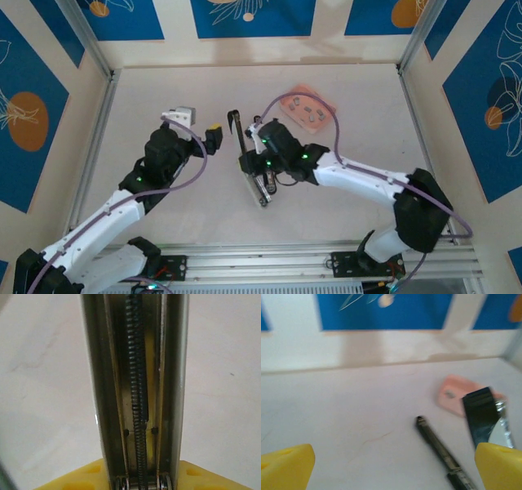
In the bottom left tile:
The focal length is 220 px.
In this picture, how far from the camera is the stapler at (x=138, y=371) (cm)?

6.0 centimetres.

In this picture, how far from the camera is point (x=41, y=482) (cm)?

30.6 centimetres.

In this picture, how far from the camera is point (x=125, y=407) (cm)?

6.6 centimetres.

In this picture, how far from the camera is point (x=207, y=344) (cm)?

24.6 centimetres.

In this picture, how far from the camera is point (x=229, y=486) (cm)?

6.8 centimetres.

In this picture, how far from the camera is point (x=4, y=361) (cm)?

42.7 centimetres.

